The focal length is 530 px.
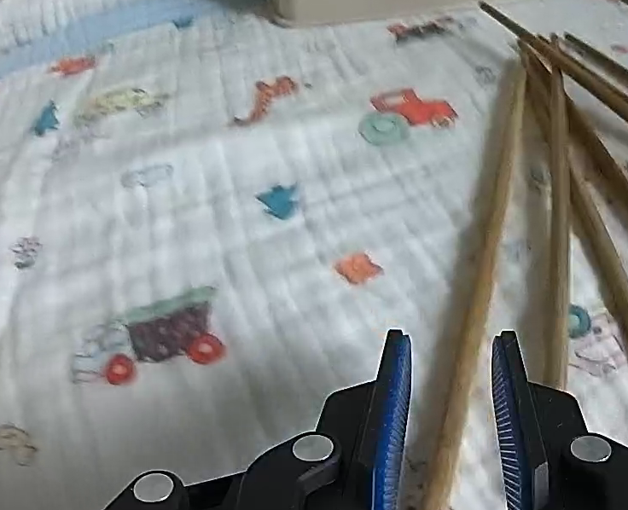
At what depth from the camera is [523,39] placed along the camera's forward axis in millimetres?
254

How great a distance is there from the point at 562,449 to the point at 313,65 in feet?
0.750

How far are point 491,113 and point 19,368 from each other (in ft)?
0.724

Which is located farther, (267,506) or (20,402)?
(20,402)

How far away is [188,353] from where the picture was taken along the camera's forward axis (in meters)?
0.161

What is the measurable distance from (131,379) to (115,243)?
0.058 metres

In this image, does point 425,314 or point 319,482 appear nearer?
point 319,482

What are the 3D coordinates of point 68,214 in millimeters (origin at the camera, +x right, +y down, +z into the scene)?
(-104, -14, 203)

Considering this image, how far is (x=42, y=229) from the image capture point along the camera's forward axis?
199 mm

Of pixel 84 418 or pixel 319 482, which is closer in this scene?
pixel 319 482

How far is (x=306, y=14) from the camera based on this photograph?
0.936 feet

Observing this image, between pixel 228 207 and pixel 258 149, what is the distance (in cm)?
3.4

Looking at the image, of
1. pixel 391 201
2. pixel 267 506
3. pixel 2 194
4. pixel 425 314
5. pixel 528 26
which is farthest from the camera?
pixel 528 26

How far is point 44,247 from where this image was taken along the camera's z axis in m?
0.193

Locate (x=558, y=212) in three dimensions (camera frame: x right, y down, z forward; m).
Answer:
(0.090, -0.015, 0.179)

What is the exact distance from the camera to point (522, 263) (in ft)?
0.559

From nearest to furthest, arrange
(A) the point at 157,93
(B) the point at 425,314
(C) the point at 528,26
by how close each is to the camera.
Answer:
(B) the point at 425,314 < (A) the point at 157,93 < (C) the point at 528,26

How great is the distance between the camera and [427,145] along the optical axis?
0.212 meters

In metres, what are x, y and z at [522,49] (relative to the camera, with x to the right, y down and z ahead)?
(0.110, -0.113, 0.255)

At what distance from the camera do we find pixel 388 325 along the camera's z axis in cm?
16.1

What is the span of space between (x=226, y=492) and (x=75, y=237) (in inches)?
5.70

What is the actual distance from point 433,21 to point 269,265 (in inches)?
7.59

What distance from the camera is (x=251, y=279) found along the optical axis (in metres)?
0.177
